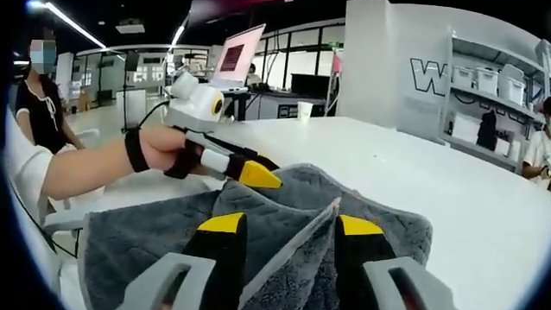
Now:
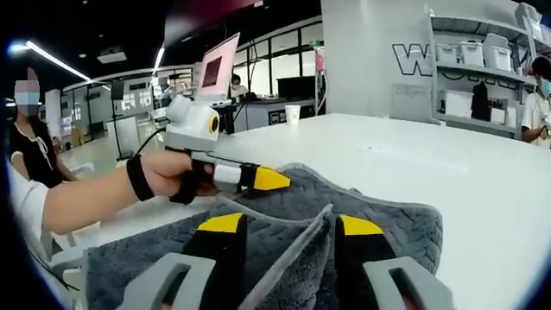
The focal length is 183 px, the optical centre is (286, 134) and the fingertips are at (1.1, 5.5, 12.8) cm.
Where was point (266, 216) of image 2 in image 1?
[274, 202]
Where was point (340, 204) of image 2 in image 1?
[342, 202]
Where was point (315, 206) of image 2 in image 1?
[321, 200]
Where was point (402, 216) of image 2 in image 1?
[397, 222]
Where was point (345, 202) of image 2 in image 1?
[347, 201]
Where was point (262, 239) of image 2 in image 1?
[269, 223]
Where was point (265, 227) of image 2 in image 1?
[272, 212]
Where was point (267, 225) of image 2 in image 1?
[274, 211]
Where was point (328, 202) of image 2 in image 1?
[335, 196]
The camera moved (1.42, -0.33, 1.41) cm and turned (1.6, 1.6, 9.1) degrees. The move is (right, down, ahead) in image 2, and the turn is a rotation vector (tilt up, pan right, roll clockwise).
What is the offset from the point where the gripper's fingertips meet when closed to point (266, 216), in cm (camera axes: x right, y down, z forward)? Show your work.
In image 1: (274, 202)
Lens distortion: too large to triangulate
Depth by eye ≈ 18.1 cm
Right of the camera ≈ -2.1 cm
Down from the camera ≈ 8.8 cm
From the fingertips = (right, down, depth) - fingertips = (-2.1, 8.8, 18.1) - (1.1, 5.5, 12.8) = (-3.2, 3.3, 5.3) cm
Between the fingers? no
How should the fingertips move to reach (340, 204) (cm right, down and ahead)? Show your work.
In image 1: (342, 202)
Lens distortion: small
With the camera's turn undone = (342, 202) rotated by (-1.6, -1.6, -9.1) degrees = (347, 198)
Parallax in x = 347 - 340 = 7 px, too small to triangulate
Depth by eye ≈ 20.5 cm
Right of the camera ≈ 6.6 cm
Down from the camera ≈ 8.5 cm
From the fingertips = (right, down, depth) - fingertips = (6.6, 8.5, 20.5) - (1.1, 5.5, 12.8) = (5.5, 3.0, 7.7) cm
Between the fingers? no
